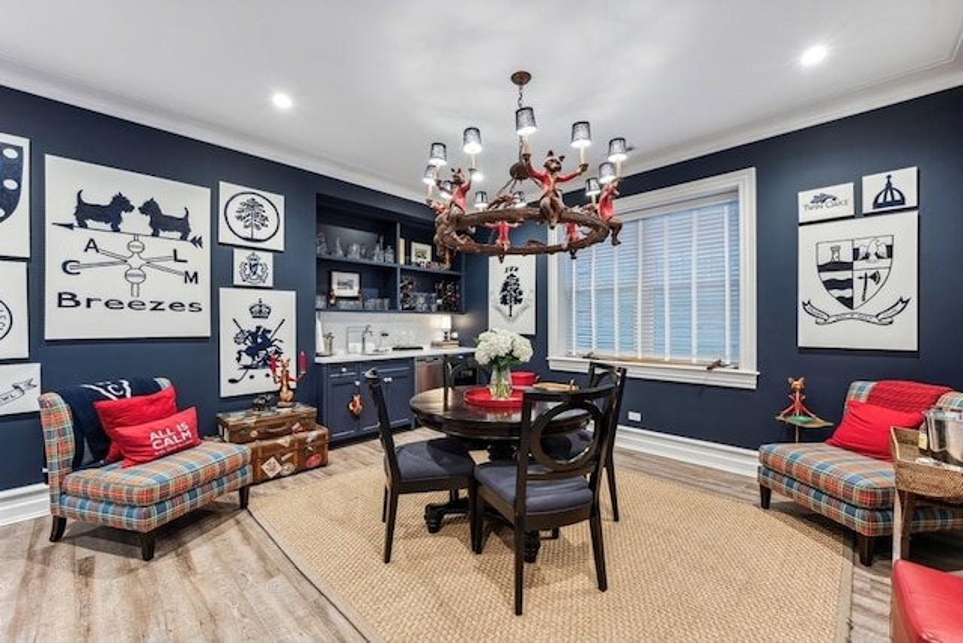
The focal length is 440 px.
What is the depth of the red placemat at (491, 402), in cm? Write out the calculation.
Edges: (463, 395), (522, 400)
Physical size ≈ 38.4 cm
Size in the image = √((522 − 463)² + (400 − 395)²) = 59 px
Depth = focal length × physical size ÷ size in the image = 440 × 38.4 ÷ 59 = 286.4 cm
